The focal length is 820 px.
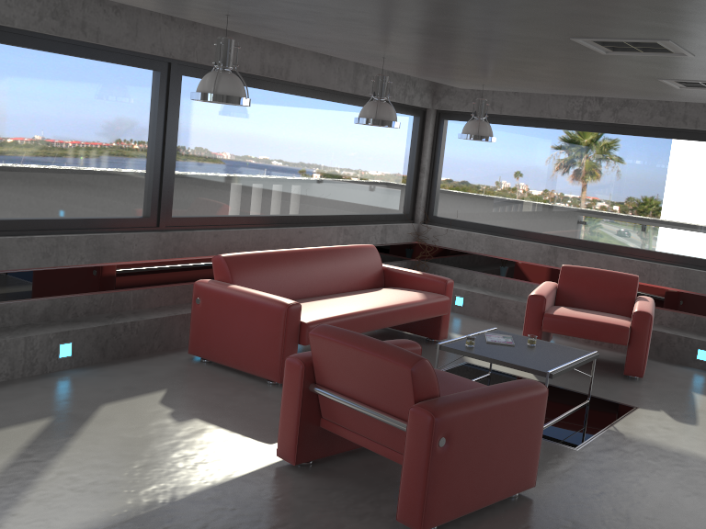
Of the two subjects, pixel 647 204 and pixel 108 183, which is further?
pixel 647 204

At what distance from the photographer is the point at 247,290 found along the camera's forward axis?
21.3 ft

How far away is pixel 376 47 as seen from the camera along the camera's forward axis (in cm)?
606

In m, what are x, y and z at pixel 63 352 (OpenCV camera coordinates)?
(-2.16, 0.66, 6.21)

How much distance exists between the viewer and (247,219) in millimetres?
8164

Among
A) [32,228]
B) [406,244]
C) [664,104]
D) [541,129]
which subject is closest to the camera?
[32,228]

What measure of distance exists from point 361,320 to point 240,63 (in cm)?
269

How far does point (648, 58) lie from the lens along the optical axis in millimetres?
5007

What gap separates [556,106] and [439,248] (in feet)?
7.63

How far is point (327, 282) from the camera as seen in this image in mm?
7760

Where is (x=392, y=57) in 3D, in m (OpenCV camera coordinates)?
(0.32, -1.69, 6.62)

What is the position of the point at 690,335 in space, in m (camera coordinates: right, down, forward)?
(3.55, 0.75, 8.43)

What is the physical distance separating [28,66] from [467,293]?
561 cm

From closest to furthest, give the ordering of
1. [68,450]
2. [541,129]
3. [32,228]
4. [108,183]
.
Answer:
[68,450] < [32,228] < [108,183] < [541,129]

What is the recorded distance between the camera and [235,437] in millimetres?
5202

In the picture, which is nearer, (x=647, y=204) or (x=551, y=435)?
(x=551, y=435)

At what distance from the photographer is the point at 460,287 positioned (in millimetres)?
10050

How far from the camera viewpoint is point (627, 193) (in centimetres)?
918

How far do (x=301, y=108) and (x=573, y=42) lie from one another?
4309mm

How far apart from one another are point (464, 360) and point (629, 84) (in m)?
2.89

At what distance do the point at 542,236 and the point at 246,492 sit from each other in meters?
6.25

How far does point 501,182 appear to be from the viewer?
33.1 ft

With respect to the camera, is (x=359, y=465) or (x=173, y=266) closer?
(x=359, y=465)
